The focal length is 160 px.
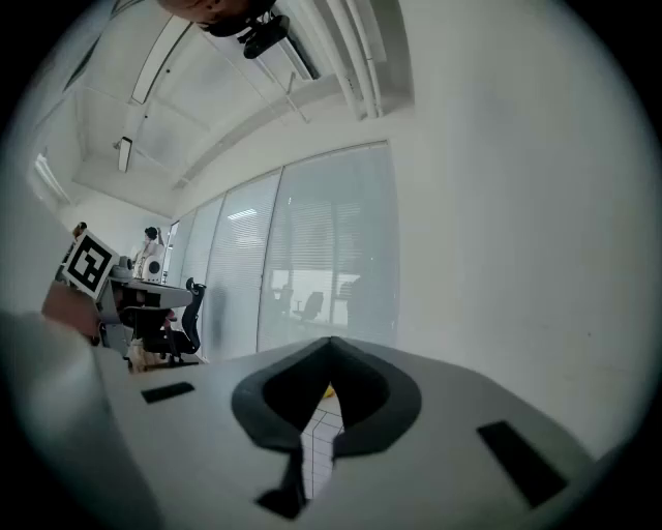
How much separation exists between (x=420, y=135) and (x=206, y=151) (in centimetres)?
356.2

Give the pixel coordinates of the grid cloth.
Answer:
(318, 447)

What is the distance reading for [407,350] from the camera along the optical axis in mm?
756

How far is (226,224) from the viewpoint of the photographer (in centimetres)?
166.9

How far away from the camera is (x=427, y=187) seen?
2.829ft

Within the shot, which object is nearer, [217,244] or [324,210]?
[324,210]

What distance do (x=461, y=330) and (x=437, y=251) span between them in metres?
0.473

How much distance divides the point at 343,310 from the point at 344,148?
1.316 m

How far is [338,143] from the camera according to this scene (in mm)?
1226

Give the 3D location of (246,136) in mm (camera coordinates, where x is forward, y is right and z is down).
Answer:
(2073, -1428, -2159)

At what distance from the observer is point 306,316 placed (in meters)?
1.039

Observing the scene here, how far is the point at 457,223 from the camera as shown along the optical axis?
76.2cm

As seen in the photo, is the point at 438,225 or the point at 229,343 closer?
the point at 438,225

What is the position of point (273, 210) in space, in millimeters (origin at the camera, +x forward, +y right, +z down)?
(1356, -515, -466)

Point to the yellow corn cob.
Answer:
(329,392)

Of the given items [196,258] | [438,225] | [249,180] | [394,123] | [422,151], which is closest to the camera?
[438,225]

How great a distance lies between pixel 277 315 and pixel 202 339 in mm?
1402

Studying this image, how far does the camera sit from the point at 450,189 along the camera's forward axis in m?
0.801

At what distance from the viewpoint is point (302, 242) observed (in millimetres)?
1162
